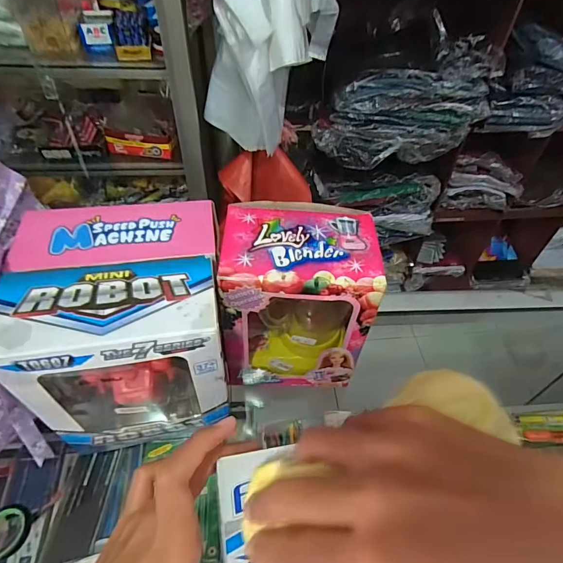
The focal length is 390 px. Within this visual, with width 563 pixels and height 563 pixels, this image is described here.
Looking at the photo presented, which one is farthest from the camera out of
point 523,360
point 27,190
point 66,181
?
point 523,360

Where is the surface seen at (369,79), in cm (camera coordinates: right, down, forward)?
(19.3, -44.1, 85.6)

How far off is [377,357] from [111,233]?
155.7cm

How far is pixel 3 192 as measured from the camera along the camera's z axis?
0.926ft

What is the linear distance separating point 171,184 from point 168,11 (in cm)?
53.8

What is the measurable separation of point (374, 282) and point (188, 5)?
2.360ft

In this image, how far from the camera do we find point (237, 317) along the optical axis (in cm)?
27.2

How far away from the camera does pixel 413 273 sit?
1440 mm

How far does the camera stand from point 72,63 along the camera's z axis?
78.1cm

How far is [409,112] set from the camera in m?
0.922

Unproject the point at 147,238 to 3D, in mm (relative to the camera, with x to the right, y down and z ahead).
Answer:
(-90, -29, 268)

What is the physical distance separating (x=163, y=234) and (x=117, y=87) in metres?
1.113

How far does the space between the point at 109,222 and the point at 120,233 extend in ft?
0.050

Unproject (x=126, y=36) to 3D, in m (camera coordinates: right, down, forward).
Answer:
(-0.310, -0.492, 0.811)

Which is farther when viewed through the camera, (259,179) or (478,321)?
(478,321)

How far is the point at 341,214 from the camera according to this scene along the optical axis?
0.293 meters

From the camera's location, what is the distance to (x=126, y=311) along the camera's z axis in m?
0.220

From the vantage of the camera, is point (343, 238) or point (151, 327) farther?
point (343, 238)

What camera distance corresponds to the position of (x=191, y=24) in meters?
0.746

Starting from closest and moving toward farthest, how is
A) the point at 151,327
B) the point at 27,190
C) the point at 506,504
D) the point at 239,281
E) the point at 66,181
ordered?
the point at 506,504 → the point at 151,327 → the point at 239,281 → the point at 27,190 → the point at 66,181

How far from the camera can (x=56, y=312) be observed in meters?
0.218

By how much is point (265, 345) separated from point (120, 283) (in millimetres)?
147

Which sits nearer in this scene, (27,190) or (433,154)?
(27,190)
